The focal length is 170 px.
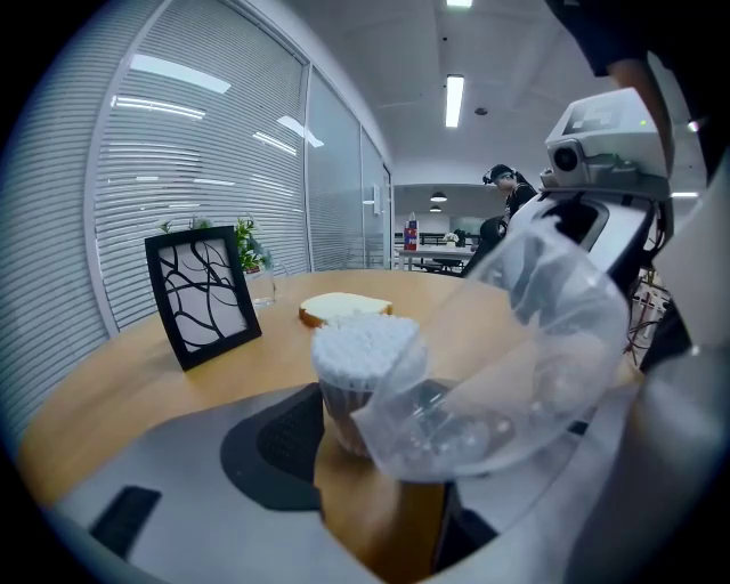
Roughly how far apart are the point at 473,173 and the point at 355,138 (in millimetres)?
2972

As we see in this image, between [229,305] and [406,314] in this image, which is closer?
[229,305]

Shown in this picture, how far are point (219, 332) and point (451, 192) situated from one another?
4.665 metres

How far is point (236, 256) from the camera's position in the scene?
18.9 cm

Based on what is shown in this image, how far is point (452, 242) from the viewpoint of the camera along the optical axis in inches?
82.88

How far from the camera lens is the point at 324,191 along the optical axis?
1209 mm

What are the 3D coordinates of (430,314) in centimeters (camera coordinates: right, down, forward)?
(10.4, 3.5, 27.5)

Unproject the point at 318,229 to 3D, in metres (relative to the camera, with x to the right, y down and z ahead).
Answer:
(-0.364, -0.469, 1.195)

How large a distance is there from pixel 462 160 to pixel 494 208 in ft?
4.497

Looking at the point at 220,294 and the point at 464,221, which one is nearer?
the point at 220,294

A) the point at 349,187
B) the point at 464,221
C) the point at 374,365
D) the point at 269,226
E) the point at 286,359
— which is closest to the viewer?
the point at 374,365

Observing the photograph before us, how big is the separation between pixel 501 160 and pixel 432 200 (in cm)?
188.9

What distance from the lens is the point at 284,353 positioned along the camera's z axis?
18.5 cm

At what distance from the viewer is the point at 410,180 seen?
3425mm

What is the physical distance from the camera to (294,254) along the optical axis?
98.2 cm

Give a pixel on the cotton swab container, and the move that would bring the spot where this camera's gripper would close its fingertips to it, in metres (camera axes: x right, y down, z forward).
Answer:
[363,355], offset (-0.011, -0.021, -0.024)

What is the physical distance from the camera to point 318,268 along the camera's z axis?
1235 mm

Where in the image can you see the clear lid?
[525, 343]

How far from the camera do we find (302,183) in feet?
3.184
